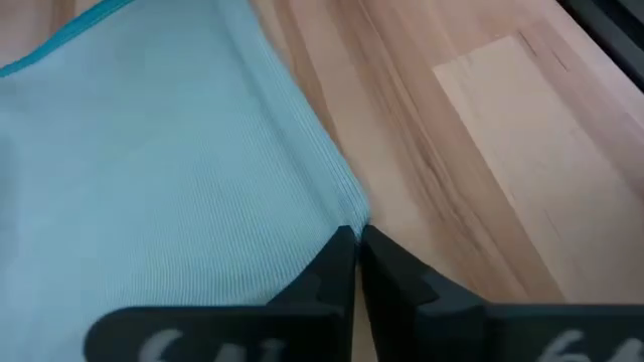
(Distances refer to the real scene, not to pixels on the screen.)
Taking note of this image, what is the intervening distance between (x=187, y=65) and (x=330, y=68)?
0.243 ft

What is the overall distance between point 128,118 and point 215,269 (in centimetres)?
9.3

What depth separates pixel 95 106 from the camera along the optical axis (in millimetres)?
167

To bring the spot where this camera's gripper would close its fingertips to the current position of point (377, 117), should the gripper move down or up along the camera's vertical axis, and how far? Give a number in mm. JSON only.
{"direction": "up", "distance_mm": 45}

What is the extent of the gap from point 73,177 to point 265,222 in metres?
0.105

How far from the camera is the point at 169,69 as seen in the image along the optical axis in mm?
163

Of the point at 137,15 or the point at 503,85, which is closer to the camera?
the point at 503,85

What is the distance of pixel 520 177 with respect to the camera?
106 mm

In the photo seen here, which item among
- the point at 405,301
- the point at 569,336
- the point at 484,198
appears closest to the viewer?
the point at 569,336

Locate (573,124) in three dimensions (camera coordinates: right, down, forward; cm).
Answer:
(8.3, -2.0, 10.8)

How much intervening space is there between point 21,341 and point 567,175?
21.3 cm

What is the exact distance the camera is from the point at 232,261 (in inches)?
4.76

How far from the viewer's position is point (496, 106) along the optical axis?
117mm

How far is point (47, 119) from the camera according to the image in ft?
0.567

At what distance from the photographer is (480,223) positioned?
10.5cm

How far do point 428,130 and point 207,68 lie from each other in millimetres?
108

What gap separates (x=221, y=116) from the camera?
146 millimetres

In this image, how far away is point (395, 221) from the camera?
0.112 meters

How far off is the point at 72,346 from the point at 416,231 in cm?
13.8

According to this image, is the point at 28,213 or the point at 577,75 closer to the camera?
the point at 577,75

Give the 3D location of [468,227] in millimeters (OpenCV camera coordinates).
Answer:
(46, 14, 105)

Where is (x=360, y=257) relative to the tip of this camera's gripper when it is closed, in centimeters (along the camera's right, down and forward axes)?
(0.0, 0.3, -1.4)

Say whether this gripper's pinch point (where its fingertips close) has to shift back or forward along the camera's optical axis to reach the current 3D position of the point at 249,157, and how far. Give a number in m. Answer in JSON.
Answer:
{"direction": "forward", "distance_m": 0.025}

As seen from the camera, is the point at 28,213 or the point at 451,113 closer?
the point at 451,113

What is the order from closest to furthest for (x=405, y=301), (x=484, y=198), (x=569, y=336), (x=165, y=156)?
(x=569, y=336) → (x=405, y=301) → (x=484, y=198) → (x=165, y=156)

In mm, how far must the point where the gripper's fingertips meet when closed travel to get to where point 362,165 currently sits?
29

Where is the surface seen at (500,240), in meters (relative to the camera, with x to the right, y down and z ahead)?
(0.055, 0.018, 0.102)
